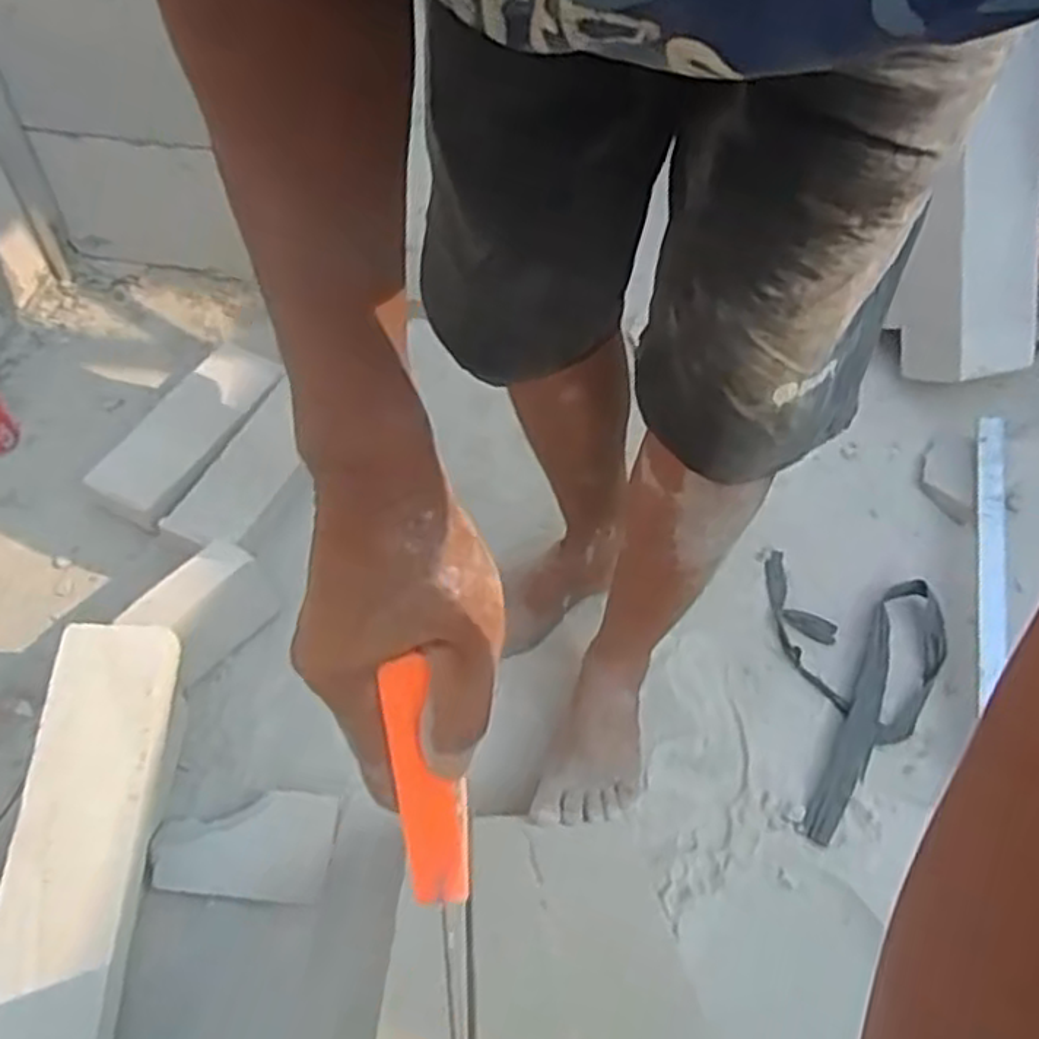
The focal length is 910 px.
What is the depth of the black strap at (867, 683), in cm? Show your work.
Opposite edges: (782, 553), (824, 847)
Actual size ≈ 33.2 cm
Size in pixels = √((824 − 782)² + (847 − 553)²) = 297 px
Distance from the camera = focal length × actual size / size in pixels = 910 × 33.2 / 297 = 101.7 cm
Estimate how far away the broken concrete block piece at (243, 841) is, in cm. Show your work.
Opposite edges: (154, 834), (331, 853)
Actual size ≈ 16.8 cm
Size in pixels = √((331 − 154)² + (853 − 834)²) = 178 px
Distance from the camera = focal length × actual size / size in pixels = 910 × 16.8 / 178 = 85.9 cm
